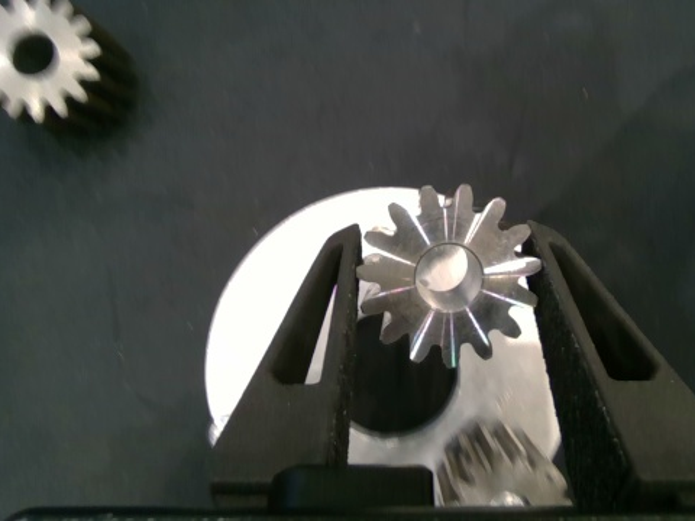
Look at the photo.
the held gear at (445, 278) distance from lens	10.4 centimeters
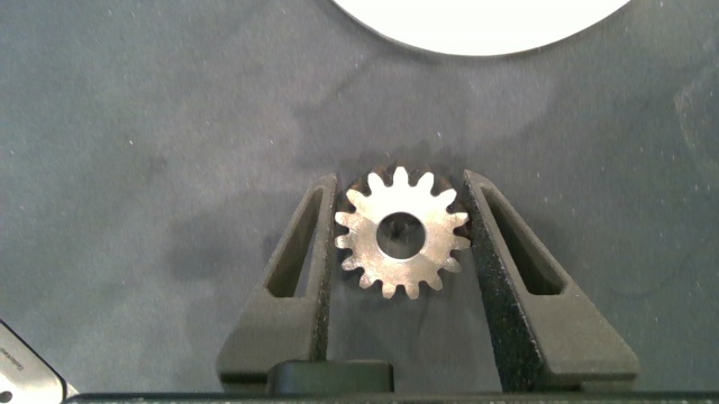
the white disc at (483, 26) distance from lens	10.8 centimeters
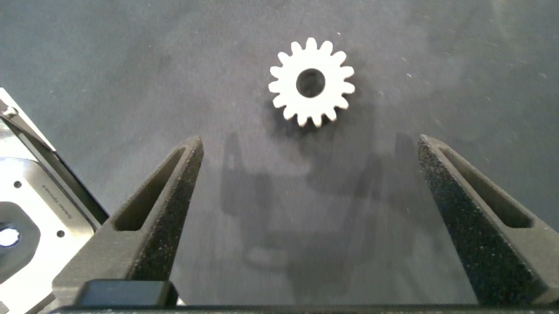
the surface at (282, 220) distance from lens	18.0 centimeters
